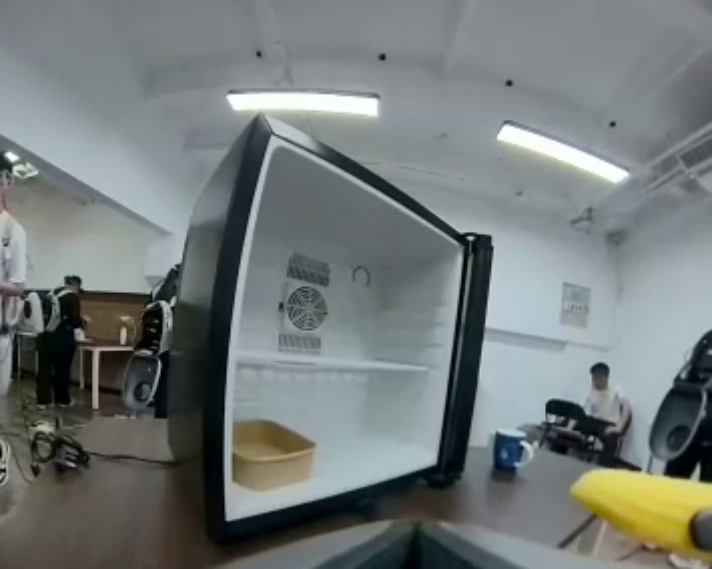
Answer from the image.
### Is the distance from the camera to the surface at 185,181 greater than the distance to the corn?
yes

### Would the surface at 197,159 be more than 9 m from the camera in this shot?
no

